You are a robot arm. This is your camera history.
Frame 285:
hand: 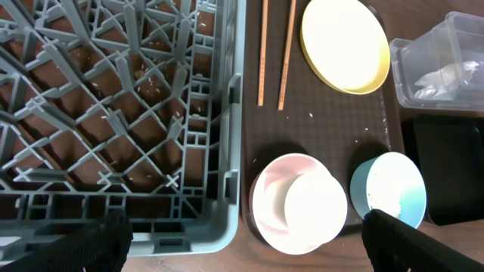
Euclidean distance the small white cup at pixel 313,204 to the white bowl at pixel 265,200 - 54 millimeters.
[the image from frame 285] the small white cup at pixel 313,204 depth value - 257 millimeters.
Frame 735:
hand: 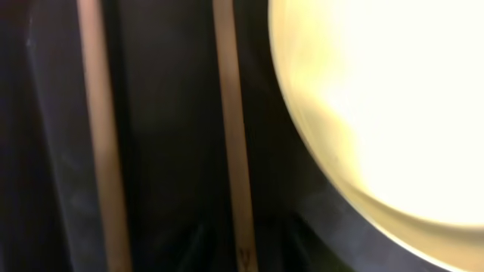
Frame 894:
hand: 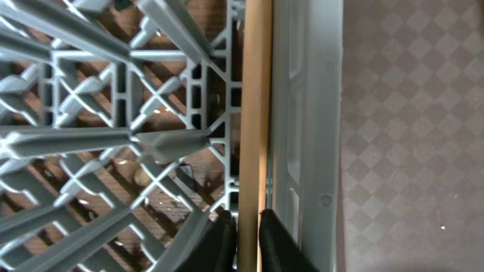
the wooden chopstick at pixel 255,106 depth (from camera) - 88 millimeters.
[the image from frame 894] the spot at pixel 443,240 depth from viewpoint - 167 millimeters.
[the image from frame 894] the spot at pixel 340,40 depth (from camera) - 72 millimeters.
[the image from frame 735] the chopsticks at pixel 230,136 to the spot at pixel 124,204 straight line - 47 millimeters.
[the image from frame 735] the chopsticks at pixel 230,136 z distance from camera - 91 millimeters.
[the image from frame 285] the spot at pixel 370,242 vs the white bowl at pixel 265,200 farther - The white bowl at pixel 265,200.
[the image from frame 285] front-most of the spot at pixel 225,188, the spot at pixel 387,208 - The spot at pixel 225,188.
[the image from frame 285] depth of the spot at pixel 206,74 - 328 millimeters.
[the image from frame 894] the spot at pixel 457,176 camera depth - 164 millimeters.
